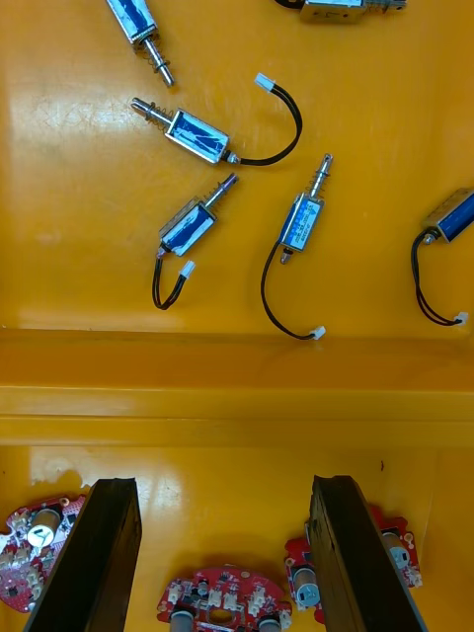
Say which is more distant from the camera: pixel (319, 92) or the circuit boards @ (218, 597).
circuit boards @ (218, 597)
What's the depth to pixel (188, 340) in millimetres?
229
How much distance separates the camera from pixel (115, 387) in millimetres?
172
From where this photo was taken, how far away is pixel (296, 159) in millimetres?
213
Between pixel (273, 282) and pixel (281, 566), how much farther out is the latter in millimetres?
46
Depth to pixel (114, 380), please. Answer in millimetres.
177
